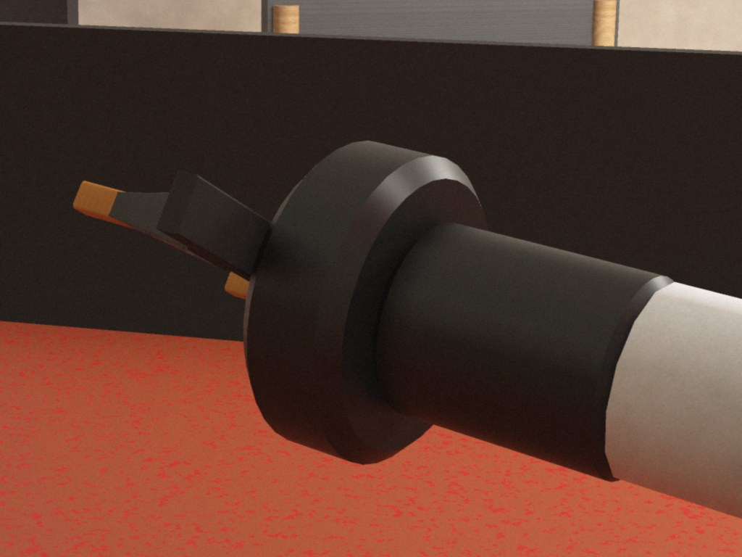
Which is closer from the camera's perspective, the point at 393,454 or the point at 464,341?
the point at 464,341

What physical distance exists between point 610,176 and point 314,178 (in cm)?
71.5

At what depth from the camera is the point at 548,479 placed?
0.826 m

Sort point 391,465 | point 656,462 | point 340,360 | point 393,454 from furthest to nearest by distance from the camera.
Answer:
point 391,465 → point 393,454 → point 340,360 → point 656,462

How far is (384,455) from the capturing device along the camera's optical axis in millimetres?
415

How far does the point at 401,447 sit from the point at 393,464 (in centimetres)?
42.9

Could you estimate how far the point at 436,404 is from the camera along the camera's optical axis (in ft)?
1.270

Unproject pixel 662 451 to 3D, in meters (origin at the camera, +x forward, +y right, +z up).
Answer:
(0.356, 0.062, -0.036)

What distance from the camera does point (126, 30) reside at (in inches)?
45.14

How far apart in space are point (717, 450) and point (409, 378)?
7.5 cm

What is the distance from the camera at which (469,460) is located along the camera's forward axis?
85.2 cm

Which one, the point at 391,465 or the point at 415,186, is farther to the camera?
the point at 391,465

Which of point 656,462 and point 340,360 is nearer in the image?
point 656,462

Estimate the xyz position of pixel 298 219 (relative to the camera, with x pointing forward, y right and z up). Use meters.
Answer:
(0.388, -0.017, 0.014)

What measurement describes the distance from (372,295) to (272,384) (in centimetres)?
3.2

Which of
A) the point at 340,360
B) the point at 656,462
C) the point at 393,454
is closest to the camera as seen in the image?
the point at 656,462

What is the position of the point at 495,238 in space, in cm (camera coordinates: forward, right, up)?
(39.3, 2.9, 0.9)

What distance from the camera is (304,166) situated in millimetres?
1138

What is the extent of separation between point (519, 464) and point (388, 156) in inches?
18.42

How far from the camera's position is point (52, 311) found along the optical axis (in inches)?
47.59

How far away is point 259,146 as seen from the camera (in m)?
1.142

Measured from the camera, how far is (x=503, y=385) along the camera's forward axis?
37.3 cm

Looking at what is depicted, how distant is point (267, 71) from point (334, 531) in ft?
1.480
